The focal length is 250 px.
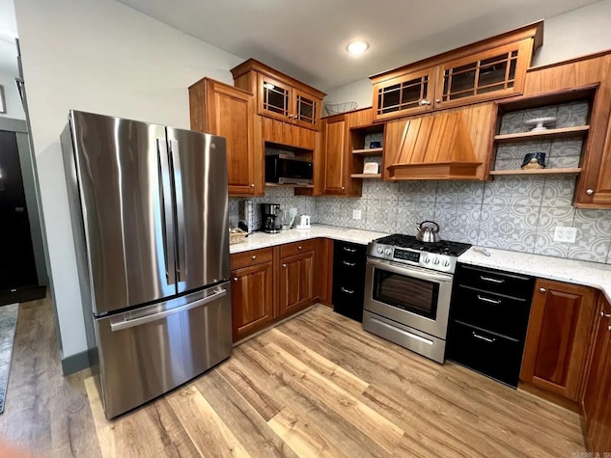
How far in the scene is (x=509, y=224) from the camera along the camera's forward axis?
2268 mm

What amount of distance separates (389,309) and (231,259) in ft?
5.10

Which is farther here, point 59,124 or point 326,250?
point 326,250

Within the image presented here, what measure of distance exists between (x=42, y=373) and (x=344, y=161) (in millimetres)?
3355

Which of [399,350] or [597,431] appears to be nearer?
[597,431]

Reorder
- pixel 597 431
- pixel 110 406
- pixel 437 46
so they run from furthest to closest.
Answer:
1. pixel 437 46
2. pixel 110 406
3. pixel 597 431

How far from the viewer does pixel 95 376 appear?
1.85 metres

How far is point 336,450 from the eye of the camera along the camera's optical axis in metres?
1.42

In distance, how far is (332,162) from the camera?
318 centimetres

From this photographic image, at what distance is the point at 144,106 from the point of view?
7.02 feet

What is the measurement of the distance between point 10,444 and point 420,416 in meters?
2.44

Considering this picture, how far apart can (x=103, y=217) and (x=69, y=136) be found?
52 cm

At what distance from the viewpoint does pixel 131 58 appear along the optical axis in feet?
6.72

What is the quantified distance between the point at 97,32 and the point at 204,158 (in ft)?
4.14

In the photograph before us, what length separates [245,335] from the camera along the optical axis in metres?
2.44

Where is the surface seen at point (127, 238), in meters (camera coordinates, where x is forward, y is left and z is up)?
(1.51, 1.06, -0.06)

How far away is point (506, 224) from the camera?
7.48 ft

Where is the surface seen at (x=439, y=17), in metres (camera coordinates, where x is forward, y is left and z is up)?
(1.99, -1.05, 1.66)

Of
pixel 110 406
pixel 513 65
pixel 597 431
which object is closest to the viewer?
pixel 597 431

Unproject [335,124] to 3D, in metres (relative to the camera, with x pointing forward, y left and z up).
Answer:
(3.10, -0.37, 1.28)

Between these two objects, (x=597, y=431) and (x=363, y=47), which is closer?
(x=597, y=431)

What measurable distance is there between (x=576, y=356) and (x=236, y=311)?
2.44m

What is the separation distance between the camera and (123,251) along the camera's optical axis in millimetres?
1503
